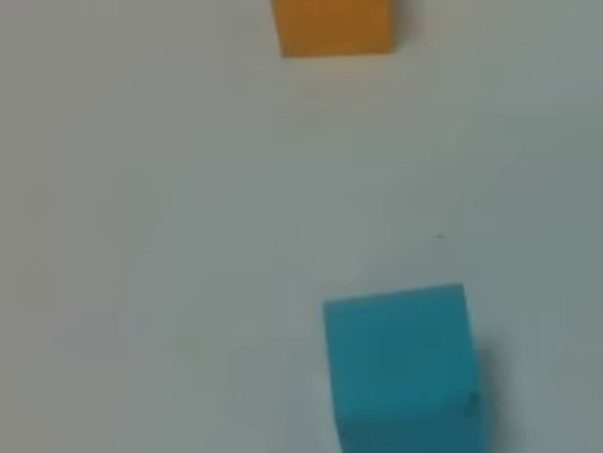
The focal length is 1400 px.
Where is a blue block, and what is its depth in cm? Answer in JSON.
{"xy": [403, 357], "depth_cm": 36.4}
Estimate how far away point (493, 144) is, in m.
0.48
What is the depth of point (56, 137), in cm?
47.7
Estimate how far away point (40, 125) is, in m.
0.48
